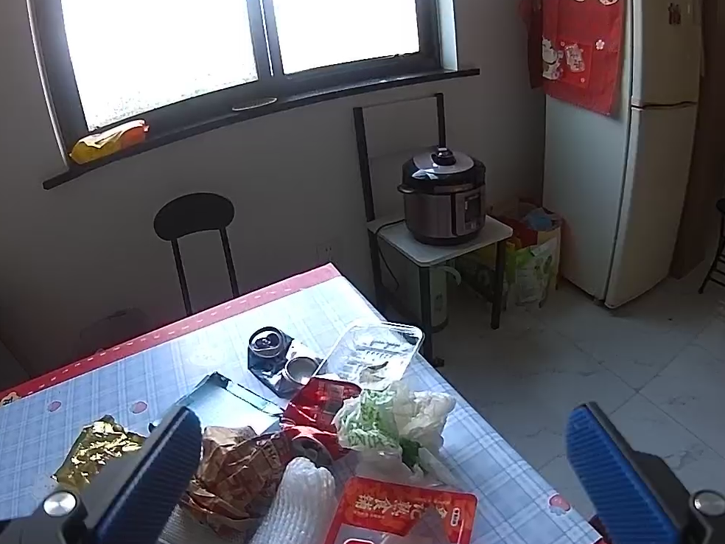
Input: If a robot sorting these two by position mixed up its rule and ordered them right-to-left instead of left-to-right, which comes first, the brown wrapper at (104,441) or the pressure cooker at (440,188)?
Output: The pressure cooker.
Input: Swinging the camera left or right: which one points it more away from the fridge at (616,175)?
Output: Left.
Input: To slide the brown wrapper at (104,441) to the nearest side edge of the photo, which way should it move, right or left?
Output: Left.
